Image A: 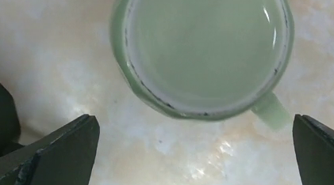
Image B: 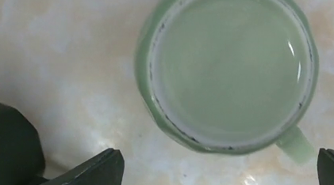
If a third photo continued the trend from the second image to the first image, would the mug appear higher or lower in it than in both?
higher
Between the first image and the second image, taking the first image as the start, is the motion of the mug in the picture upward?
no
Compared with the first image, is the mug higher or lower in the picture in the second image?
lower
